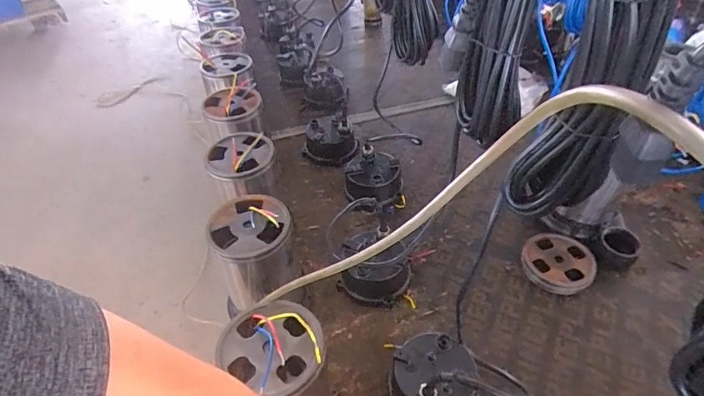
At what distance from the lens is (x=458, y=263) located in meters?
0.781

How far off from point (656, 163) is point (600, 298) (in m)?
0.611

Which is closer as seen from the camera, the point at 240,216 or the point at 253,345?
the point at 253,345

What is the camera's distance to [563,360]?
0.644 meters

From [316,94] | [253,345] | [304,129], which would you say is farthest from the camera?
[316,94]

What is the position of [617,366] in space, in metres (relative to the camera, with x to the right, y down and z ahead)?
(0.390, 0.248, 0.634)

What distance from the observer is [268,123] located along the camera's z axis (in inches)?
49.22

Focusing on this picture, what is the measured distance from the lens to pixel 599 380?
2.038 ft

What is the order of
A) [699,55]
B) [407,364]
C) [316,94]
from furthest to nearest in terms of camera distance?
[316,94] → [407,364] → [699,55]

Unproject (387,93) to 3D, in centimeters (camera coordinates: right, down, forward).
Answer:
(10.0, -29.6, 121.9)

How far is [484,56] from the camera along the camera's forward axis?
0.447m

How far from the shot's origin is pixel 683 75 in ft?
0.559

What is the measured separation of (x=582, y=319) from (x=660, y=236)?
249mm

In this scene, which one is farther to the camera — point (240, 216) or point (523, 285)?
point (523, 285)

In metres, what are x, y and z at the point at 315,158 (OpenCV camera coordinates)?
(-0.086, -0.093, 1.025)

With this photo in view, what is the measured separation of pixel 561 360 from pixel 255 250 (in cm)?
47.8

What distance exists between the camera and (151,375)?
22.1cm

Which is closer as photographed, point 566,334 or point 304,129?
point 566,334

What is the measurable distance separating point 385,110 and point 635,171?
0.966m

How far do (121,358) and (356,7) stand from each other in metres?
1.484

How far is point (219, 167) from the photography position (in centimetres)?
70.0

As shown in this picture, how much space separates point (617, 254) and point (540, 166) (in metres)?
0.451

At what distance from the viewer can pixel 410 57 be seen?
29.91 inches
